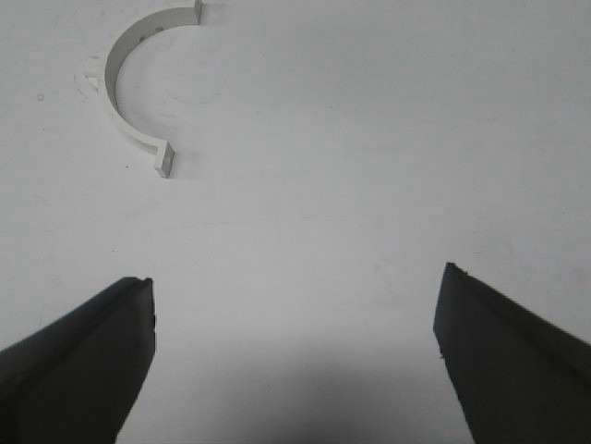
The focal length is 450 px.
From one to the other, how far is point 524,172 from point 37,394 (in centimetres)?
34.0

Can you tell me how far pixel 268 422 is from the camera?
11.15 inches

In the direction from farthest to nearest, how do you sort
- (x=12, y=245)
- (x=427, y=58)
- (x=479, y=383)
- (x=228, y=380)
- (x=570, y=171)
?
(x=427, y=58)
(x=570, y=171)
(x=12, y=245)
(x=228, y=380)
(x=479, y=383)

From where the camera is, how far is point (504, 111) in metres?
0.347

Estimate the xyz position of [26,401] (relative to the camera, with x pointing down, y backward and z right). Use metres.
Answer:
(0.028, -0.063, -0.037)

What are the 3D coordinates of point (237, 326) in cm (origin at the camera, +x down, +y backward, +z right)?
(8.3, -29.9, -3.9)

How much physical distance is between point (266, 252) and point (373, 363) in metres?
0.101

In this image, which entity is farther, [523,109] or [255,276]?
[523,109]

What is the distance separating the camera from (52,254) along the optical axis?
30.9 centimetres

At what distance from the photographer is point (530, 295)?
309mm

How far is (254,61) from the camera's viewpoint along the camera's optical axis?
35.6cm

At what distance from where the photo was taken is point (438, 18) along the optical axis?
37.1 centimetres

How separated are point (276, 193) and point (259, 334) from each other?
0.097 metres

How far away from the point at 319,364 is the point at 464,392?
0.205 m

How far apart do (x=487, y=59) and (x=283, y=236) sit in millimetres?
214

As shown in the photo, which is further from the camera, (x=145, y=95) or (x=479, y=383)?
(x=145, y=95)

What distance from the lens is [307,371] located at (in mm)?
292

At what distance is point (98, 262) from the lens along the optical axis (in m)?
0.309

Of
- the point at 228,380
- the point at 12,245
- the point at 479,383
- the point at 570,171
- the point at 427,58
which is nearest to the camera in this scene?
the point at 479,383

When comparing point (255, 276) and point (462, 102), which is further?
point (462, 102)

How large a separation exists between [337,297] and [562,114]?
0.222m

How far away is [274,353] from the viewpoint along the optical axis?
29.5 cm

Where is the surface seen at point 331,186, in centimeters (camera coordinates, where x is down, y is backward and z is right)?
(-1.1, -32.8, 2.5)
